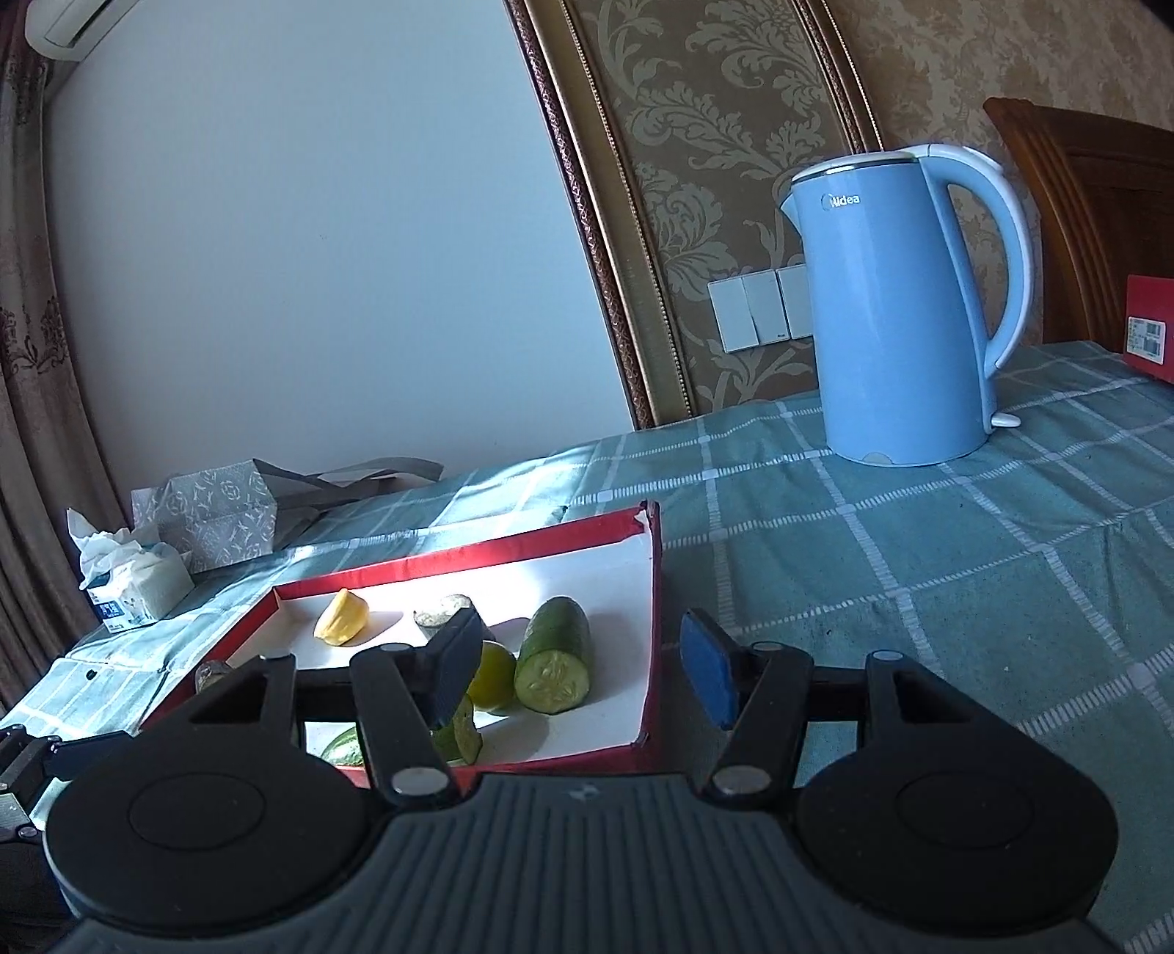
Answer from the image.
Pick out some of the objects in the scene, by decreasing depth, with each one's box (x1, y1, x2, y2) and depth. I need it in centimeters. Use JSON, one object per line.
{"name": "white light switch", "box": [708, 276, 759, 352], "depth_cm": 63.8}
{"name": "white light switch", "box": [742, 271, 791, 345], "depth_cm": 61.4}
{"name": "white light switch", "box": [775, 264, 813, 339], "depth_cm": 60.4}
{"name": "gray patterned bag", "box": [131, 458, 442, 573], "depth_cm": 58.9}
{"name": "white tissue pack", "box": [67, 510, 193, 633], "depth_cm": 47.6}
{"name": "yellow fruit piece", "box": [314, 589, 369, 646], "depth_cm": 34.2}
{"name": "red and white box", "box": [204, 503, 660, 784], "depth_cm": 34.1}
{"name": "blue electric kettle", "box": [781, 145, 1032, 466], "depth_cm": 33.7}
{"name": "yellow fruit piece", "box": [467, 641, 516, 711], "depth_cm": 23.8}
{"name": "green cucumber piece", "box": [514, 596, 591, 715], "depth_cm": 23.1}
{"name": "green cucumber piece", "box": [432, 696, 483, 765], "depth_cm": 20.6}
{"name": "green cucumber piece", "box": [321, 726, 364, 767], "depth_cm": 19.7}

